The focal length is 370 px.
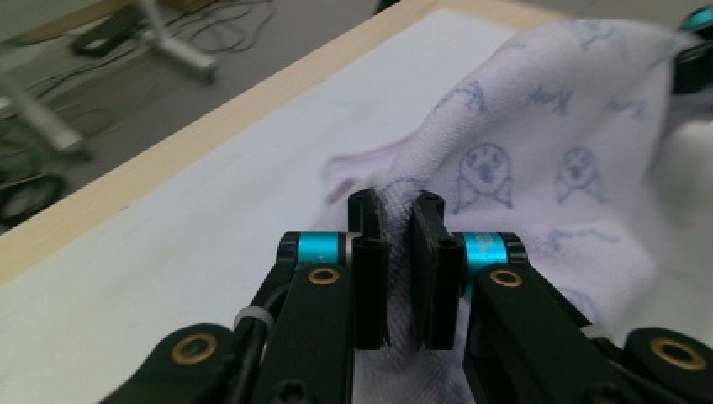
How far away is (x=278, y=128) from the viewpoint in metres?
0.314

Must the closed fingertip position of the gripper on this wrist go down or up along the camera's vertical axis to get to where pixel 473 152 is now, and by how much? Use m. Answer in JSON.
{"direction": "up", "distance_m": 0.028}

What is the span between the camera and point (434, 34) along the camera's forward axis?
394 millimetres

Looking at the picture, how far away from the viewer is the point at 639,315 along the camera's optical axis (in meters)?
0.198

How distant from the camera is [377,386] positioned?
4.16 inches

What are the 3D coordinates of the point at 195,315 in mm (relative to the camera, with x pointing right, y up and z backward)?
(-95, -67, -215)

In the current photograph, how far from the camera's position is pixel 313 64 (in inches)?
15.57

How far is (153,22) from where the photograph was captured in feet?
5.054

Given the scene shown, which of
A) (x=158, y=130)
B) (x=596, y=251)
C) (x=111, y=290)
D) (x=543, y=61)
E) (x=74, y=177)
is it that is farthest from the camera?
(x=158, y=130)

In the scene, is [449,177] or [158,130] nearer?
[449,177]

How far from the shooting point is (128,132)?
4.429 ft

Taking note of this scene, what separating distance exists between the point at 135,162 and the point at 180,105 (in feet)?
4.193

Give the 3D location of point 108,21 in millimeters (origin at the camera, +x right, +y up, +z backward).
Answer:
(-1246, 908, -1815)

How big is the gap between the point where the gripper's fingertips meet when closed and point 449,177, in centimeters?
5.1

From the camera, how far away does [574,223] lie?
0.178 m

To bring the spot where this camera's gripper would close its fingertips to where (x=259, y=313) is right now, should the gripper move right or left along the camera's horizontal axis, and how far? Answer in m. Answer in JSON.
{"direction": "left", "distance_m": 0.028}

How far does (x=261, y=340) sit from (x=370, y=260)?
0.032 metres

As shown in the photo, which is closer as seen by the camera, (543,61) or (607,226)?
(543,61)

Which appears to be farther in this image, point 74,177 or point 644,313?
point 74,177

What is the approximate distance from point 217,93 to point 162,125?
249 mm

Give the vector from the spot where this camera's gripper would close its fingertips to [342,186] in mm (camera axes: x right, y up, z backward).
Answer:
(-20, 19, -156)

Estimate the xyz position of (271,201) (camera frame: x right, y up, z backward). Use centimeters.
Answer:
(-6.2, 0.1, -26.4)

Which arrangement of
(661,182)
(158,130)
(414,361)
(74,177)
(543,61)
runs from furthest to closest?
(158,130), (74,177), (661,182), (543,61), (414,361)

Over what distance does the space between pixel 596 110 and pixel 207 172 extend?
25.9cm

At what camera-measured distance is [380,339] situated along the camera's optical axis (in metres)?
0.088

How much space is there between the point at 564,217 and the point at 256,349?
16.6 centimetres

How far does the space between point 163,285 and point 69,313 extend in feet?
0.186
